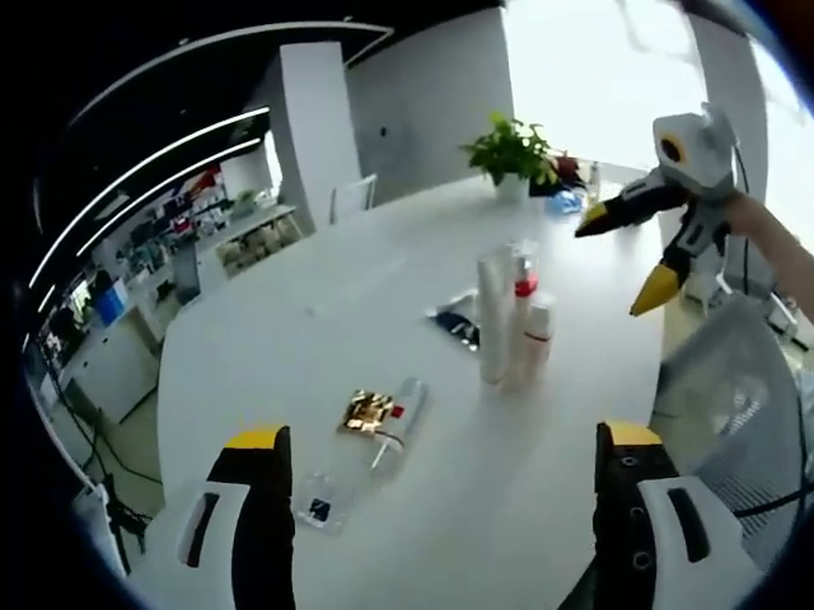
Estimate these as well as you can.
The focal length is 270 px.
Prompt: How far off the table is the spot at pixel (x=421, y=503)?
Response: Around 0.000 m

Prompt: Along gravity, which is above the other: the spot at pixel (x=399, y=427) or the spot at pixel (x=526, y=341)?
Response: The spot at pixel (x=526, y=341)

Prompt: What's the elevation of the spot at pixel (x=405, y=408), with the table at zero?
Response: Around 0.028 m

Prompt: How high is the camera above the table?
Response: Around 0.273 m

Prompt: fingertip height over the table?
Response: Around 0.160 m

